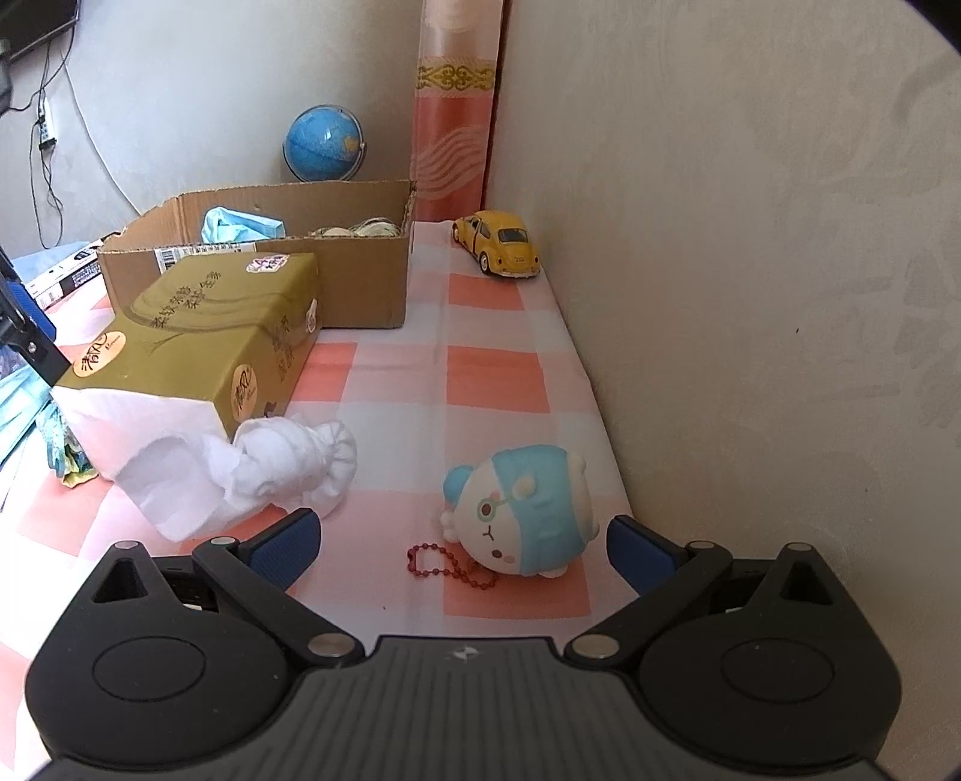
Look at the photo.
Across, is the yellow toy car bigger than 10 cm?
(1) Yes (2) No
(2) No
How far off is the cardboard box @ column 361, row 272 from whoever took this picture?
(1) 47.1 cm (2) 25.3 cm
(2) 25.3 cm
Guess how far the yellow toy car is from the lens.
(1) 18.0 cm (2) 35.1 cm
(2) 35.1 cm
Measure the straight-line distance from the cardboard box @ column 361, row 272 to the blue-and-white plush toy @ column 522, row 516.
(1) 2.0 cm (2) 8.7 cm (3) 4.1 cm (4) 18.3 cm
(4) 18.3 cm
